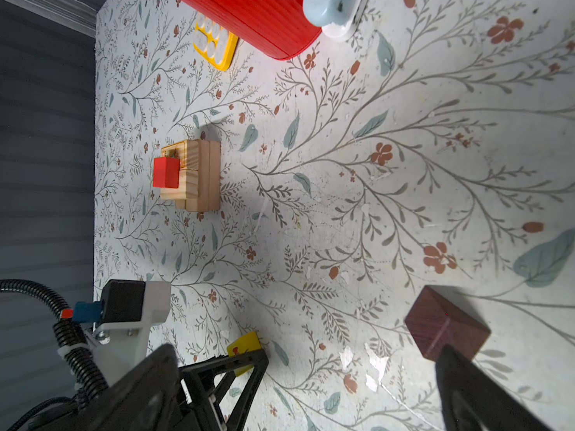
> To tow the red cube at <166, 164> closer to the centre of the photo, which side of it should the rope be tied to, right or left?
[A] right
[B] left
[A]
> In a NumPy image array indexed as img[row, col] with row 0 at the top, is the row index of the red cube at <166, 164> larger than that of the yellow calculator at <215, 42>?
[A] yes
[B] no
[A]
